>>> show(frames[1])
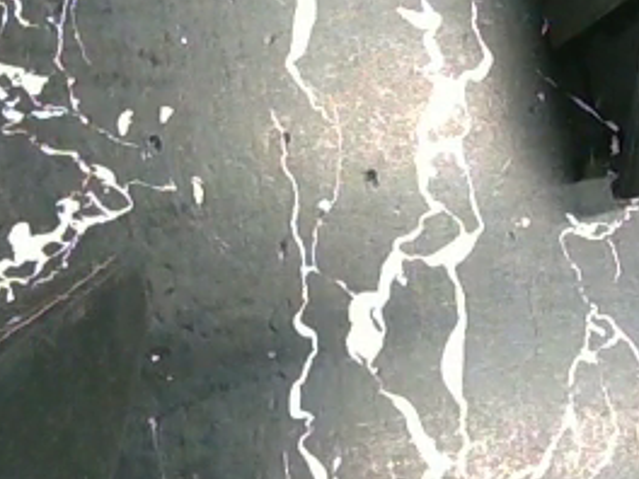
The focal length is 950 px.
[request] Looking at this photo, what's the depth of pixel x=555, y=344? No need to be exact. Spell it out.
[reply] twenty-nine centimetres
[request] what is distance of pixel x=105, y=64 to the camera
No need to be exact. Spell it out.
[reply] twenty-eight centimetres
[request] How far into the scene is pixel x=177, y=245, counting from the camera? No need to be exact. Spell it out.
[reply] twenty-eight centimetres
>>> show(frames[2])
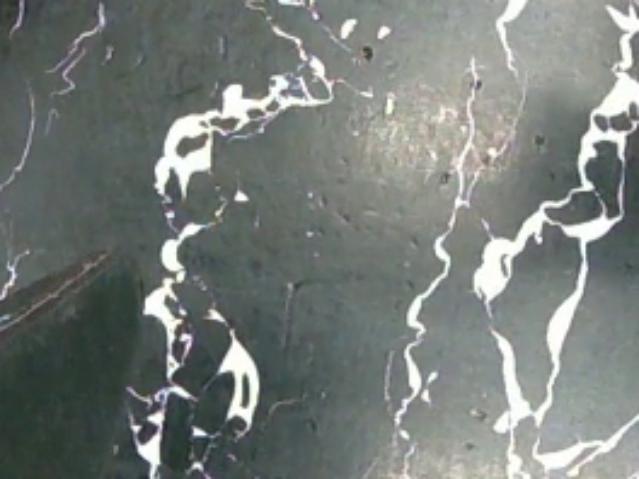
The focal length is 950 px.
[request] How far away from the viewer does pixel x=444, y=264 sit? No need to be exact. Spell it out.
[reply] thirty-one centimetres
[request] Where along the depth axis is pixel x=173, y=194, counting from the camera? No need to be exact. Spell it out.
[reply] thirty-one centimetres
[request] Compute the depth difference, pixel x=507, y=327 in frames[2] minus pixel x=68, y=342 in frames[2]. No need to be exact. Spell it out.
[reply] eighteen centimetres
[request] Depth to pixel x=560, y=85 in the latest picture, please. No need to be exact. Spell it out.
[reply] thirty-one centimetres
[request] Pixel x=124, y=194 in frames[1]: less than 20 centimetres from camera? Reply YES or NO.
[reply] NO
